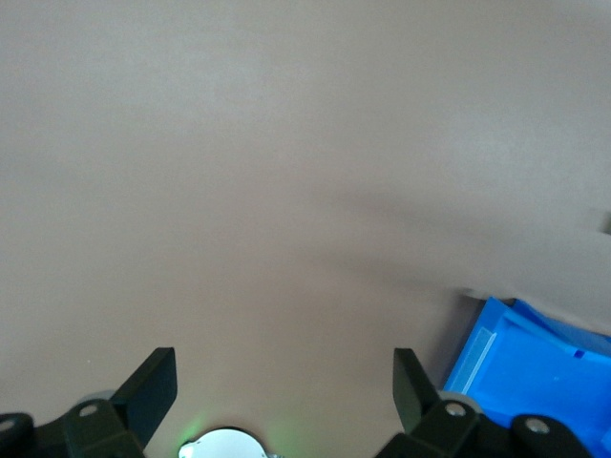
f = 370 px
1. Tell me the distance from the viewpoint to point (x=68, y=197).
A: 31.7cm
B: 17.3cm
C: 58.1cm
C
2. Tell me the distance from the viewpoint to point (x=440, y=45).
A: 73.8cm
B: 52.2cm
B
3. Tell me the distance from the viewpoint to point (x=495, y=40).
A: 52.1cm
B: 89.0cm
A
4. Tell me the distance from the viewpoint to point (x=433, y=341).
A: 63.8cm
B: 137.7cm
A
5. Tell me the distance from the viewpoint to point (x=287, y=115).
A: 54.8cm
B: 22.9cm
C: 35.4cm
A
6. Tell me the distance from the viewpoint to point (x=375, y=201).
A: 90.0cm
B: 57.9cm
B
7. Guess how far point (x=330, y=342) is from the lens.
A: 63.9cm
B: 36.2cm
A
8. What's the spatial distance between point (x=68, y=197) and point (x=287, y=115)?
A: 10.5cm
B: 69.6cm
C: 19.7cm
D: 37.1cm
D
